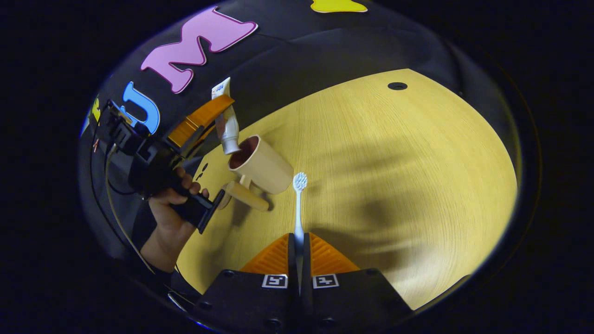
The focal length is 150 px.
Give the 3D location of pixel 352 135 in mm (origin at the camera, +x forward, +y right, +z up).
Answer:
(268, 105, 78)

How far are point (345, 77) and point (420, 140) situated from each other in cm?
34.8

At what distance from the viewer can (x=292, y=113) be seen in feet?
1.471

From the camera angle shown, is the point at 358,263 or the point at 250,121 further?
the point at 250,121

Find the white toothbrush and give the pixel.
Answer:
[299,204]

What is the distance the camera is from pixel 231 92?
0.384 m

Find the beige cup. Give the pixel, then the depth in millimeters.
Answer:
(264, 162), 229 millimeters

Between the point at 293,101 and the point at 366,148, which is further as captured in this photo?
the point at 293,101

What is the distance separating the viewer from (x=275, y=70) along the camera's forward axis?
1.098 feet

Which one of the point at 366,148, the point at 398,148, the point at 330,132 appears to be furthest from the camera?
the point at 330,132

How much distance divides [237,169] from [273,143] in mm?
201

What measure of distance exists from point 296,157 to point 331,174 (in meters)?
0.100

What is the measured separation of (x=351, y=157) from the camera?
0.240 m

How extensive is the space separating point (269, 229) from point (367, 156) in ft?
0.722

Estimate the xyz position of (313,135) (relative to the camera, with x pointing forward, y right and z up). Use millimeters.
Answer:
(327, 36, 91)

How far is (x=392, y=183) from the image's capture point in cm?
17.8

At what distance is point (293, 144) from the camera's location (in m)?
0.348

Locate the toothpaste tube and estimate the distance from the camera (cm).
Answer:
[226,123], 20.8 cm

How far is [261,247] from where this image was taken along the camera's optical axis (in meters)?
0.226

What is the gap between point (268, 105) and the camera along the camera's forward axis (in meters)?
0.474

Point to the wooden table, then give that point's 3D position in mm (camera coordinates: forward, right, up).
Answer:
(395, 162), at (191, 147, 15)
